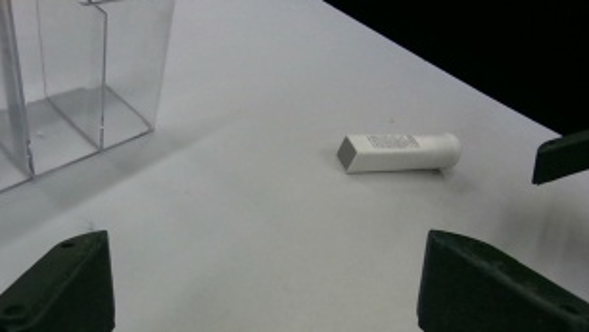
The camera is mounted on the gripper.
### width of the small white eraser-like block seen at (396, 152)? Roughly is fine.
1 inch

